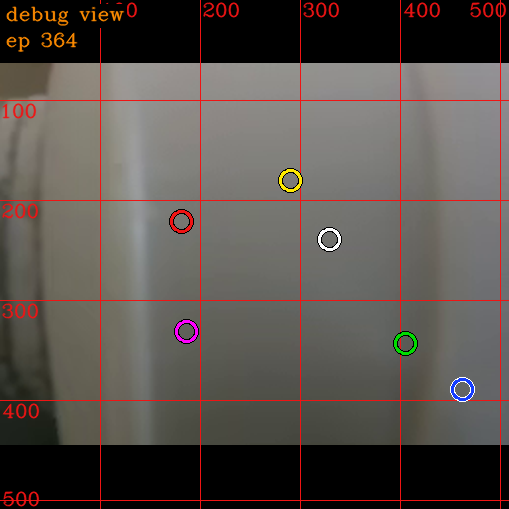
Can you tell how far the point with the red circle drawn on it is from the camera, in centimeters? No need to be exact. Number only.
5
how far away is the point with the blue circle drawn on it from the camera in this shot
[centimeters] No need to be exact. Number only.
6
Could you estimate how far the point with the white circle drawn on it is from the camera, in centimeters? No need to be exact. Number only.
5
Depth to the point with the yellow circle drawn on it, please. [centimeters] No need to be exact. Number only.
5
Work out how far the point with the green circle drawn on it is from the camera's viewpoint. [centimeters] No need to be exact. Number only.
5
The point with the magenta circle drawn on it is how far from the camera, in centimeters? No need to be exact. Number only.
5
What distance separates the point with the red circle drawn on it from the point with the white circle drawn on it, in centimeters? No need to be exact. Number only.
1
